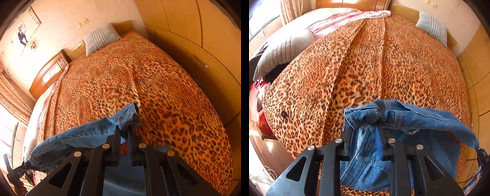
The distance between the lens and the leopard-print bed at pixel (369, 68) is 14 in.
The distance between the lens and the surface at (368, 58) is 15 in.
The distance between the lens and the surface at (393, 51) is 17 in.
